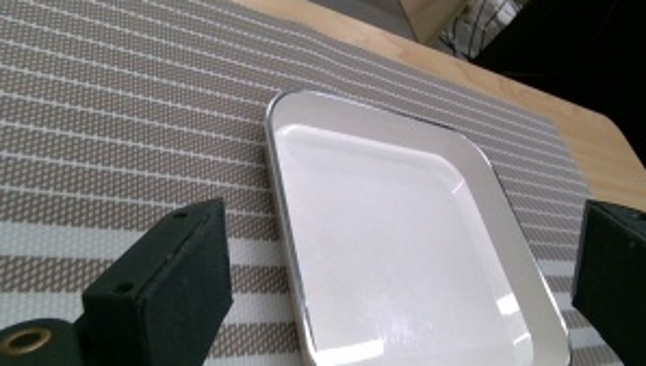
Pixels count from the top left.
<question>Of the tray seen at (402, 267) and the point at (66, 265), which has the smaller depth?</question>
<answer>point at (66, 265)</answer>
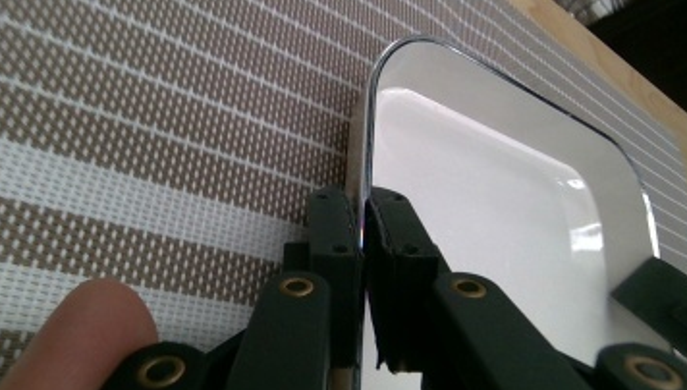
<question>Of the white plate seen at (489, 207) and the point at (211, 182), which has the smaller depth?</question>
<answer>point at (211, 182)</answer>
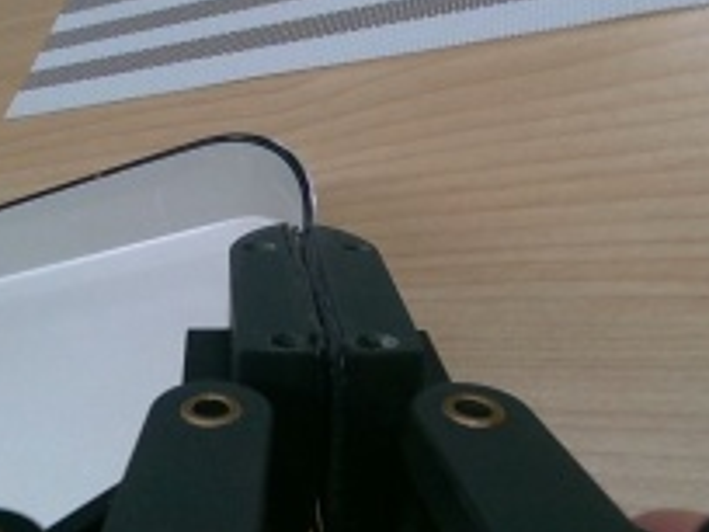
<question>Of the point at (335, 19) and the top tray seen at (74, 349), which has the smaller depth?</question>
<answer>top tray seen at (74, 349)</answer>
